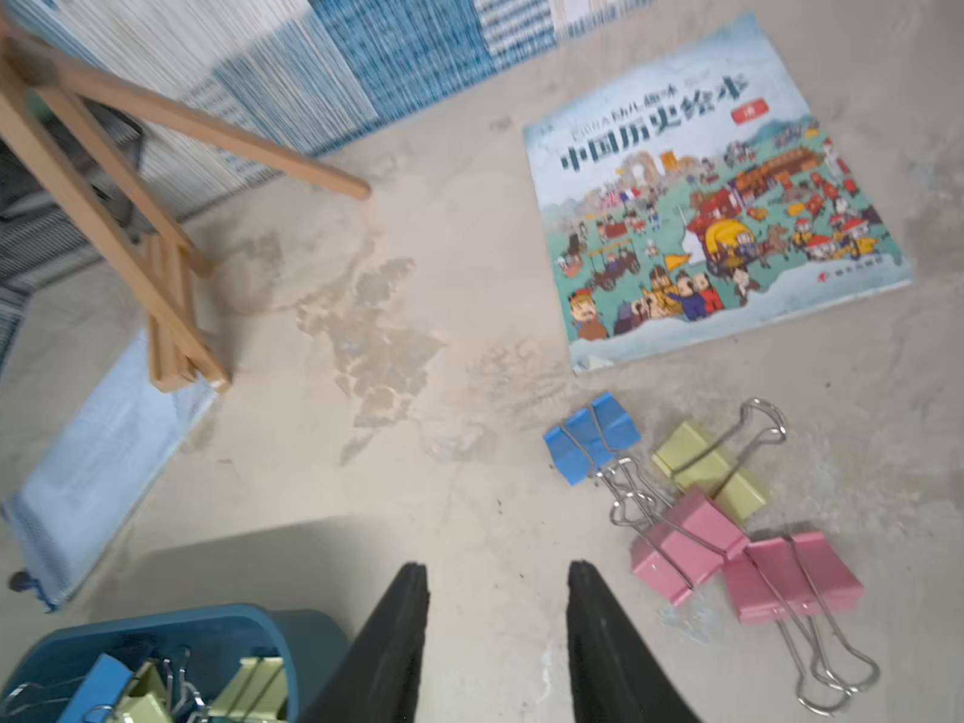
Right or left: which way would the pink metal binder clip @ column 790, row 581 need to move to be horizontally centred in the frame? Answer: left
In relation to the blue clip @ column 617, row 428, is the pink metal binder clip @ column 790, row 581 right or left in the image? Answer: right
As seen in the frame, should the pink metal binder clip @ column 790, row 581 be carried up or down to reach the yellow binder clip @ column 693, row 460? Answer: up
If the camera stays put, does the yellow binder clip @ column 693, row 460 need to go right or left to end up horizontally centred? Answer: left
